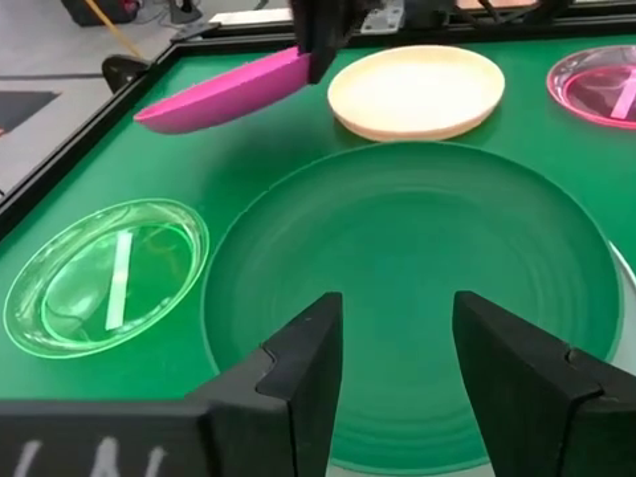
<question>Guess how far the surface at column 374, row 93 is from the lens.</question>
<answer>I'd estimate 0.480 m.</answer>
<question>Please tell me the depth of the surface at column 28, row 323 as seen from the camera.</question>
<answer>It's roughly 0.337 m from the lens.</answer>
<question>The surface at column 415, row 428 or the surface at column 31, row 204, which one's closer?</question>
<answer>The surface at column 415, row 428.</answer>
